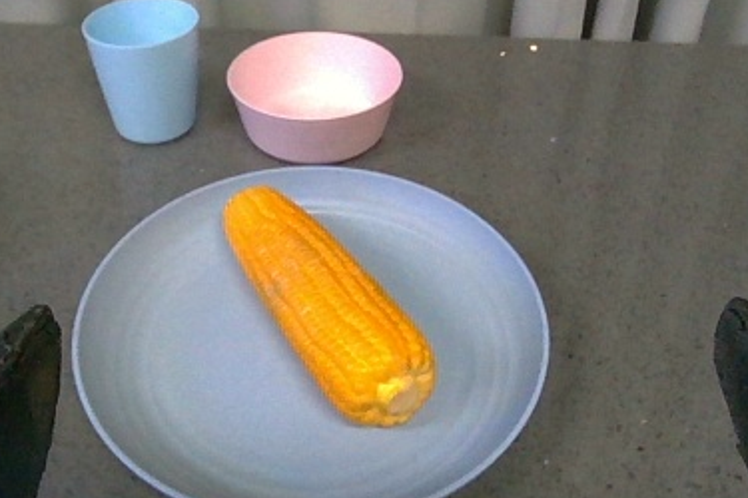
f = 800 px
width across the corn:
48mm
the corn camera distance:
358mm
